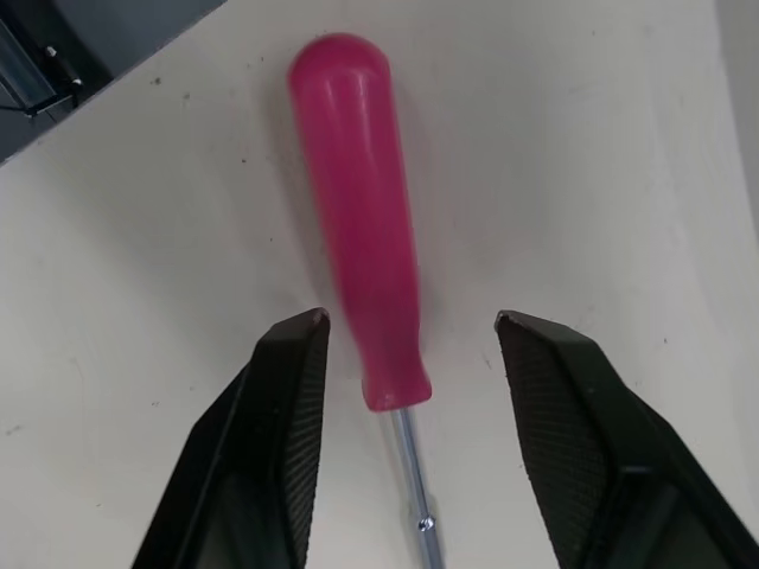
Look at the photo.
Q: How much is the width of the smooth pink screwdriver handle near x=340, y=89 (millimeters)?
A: Roughly 19 mm.
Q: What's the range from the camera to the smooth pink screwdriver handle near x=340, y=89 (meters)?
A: Approximately 0.084 m.
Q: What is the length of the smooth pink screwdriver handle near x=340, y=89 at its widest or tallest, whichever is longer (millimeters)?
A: Maybe 86 mm.
